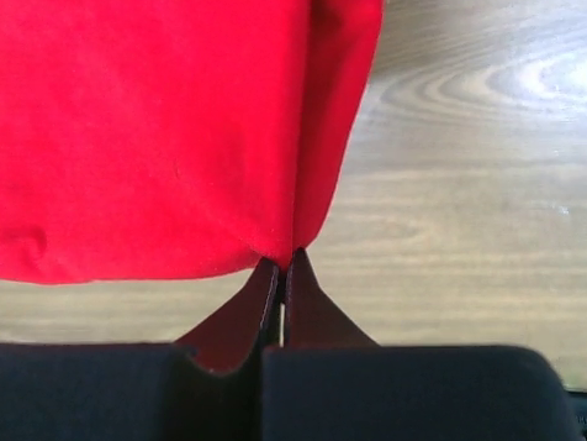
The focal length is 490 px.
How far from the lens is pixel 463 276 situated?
26.8 cm

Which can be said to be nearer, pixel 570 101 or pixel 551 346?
pixel 570 101

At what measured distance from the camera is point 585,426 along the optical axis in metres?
0.29

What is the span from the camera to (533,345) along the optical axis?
0.28m

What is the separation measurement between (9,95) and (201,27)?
114 millimetres

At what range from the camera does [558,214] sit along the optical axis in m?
0.23

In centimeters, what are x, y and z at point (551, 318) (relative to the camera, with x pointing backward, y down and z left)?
(-26.6, 5.4, -14.3)

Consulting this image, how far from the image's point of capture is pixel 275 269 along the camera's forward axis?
125 mm

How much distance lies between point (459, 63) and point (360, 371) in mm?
206

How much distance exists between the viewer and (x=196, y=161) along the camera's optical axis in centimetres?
21.9

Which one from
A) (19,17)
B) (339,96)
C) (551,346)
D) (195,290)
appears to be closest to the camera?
(339,96)

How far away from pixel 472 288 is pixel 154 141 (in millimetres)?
187

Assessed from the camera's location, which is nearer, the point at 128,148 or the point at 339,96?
the point at 339,96

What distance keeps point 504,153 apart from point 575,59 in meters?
0.05

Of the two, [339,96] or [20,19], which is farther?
[20,19]

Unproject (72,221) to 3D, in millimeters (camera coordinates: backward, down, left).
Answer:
(-252, 0, 114)

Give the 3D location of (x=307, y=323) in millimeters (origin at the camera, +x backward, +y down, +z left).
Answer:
(-89, 18, -3)

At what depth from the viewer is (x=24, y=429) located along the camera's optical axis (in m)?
0.03

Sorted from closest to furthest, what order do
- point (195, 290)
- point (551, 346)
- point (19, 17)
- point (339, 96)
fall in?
point (339, 96) → point (19, 17) → point (551, 346) → point (195, 290)

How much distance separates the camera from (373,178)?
0.827ft

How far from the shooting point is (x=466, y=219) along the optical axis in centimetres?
24.9

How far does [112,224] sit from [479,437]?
0.785ft

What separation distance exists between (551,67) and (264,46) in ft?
0.40
